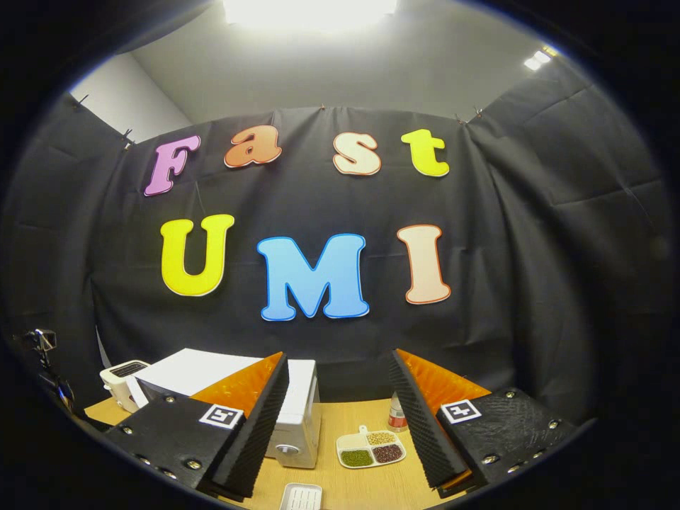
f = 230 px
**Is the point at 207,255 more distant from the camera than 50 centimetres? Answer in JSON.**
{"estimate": true}

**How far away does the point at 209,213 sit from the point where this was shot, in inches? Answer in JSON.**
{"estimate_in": 26.4}

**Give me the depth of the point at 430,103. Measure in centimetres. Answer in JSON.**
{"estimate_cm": 142.8}

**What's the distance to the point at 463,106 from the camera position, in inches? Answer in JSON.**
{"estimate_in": 53.9}

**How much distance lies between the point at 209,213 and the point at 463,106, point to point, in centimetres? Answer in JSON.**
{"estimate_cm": 218.2}

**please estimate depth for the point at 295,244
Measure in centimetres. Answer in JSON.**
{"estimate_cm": 71.0}

